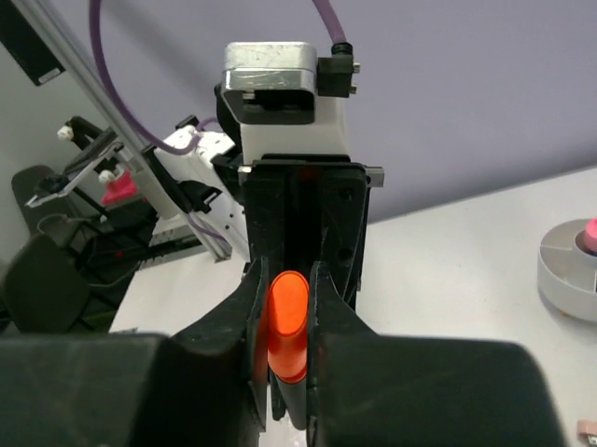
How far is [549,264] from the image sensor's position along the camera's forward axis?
569 millimetres

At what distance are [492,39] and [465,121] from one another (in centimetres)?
15.9

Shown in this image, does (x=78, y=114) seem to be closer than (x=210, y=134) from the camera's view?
No

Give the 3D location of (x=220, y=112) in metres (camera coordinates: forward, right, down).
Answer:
(0.267, -0.063, -0.080)

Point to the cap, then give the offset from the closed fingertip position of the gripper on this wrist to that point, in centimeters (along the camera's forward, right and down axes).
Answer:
(287,321), offset (-3.9, 0.0, 1.1)

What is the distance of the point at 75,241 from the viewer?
267.1 cm

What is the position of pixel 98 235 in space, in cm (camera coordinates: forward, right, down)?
(271.4, -155.5, 10.6)

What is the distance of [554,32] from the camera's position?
0.65 m

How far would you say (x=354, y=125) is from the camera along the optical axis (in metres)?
0.76

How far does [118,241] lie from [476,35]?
2.74 meters

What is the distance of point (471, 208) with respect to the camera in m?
0.81

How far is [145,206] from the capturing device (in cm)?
164.1

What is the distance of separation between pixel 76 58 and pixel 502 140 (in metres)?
0.86

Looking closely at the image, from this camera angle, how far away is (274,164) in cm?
19.2

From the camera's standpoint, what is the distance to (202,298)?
2.914 ft

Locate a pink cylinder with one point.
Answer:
(590,237)

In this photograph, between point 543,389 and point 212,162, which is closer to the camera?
point 543,389

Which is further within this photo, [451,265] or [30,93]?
[30,93]

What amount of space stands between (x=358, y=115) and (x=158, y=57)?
397 millimetres
